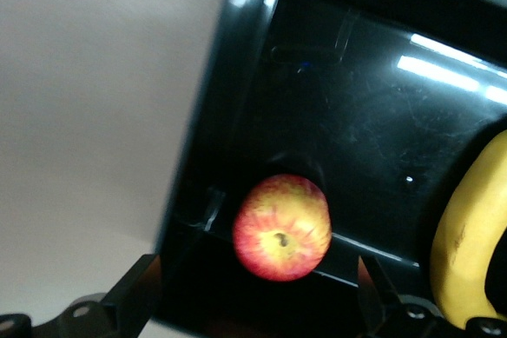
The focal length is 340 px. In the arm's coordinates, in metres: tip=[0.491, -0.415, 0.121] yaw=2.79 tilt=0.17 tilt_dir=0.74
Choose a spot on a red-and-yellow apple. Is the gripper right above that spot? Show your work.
Red-and-yellow apple: pixel (282, 228)
Where the gripper would land: (272, 218)
Error right in the image: about 0.007 m
Error up in the image: about -0.007 m
Image right, in the arm's axes = (cos(yaw), sin(yaw)) = (cos(2.79), sin(2.79)) = (-0.939, 0.344)
Image up, in the arm's axes = (-sin(yaw), cos(yaw)) = (-0.344, -0.939)
Move = error right * image right + error up * image up = 0.007 * (-0.939, 0.344) + (-0.007) * (-0.344, -0.939) = (-0.004, 0.009) m
Target = tip + move = (0.491, -0.415) + (-0.004, 0.009) = (0.487, -0.406) m
Length of the move = sqrt((-0.004)^2 + 0.009^2) = 0.010 m
Lined up (within 0.02 m)? 0.010 < 0.02, so yes
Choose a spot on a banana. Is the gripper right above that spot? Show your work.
Banana: pixel (481, 229)
Where the gripper would land: (272, 218)
Error right in the image: about 0.148 m
Error up in the image: about -0.018 m
Image right, in the arm's axes = (cos(yaw), sin(yaw)) = (cos(2.79), sin(2.79)) = (-0.939, 0.344)
Image up, in the arm's axes = (-sin(yaw), cos(yaw)) = (-0.344, -0.939)
Move = error right * image right + error up * image up = 0.148 * (-0.939, 0.344) + (-0.018) * (-0.344, -0.939) = (-0.133, 0.068) m
Target = tip + move = (0.491, -0.415) + (-0.133, 0.068) = (0.358, -0.347) m
Length of the move = sqrt((-0.133)^2 + 0.068^2) = 0.149 m
Lined up (within 0.02 m)? 0.149 >= 0.02, so no
